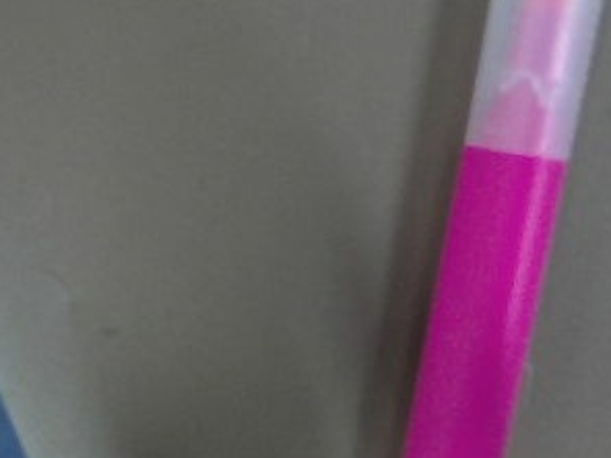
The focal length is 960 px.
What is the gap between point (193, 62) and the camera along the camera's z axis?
5.54 inches

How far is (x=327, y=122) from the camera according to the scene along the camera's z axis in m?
0.144

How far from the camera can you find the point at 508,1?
5.41 inches

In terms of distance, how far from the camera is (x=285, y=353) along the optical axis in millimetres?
149

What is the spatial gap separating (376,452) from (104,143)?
0.210 ft

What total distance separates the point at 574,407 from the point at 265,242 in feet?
0.189

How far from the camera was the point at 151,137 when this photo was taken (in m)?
0.142

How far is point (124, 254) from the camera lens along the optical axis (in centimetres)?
14.4

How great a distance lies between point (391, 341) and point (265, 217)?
0.092 ft

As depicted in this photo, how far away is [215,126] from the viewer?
0.142 meters

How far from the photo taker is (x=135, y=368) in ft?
0.481

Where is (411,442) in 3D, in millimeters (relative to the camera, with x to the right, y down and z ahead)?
(16, 33, 146)

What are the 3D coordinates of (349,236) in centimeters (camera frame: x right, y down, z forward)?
(0.7, 0.1, 14.7)

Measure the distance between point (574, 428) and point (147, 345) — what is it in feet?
0.231

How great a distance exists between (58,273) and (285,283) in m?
0.034

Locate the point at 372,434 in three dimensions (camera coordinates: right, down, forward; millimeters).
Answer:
(11, 33, 152)

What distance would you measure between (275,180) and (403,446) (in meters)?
0.048

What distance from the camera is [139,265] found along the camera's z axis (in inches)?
5.68
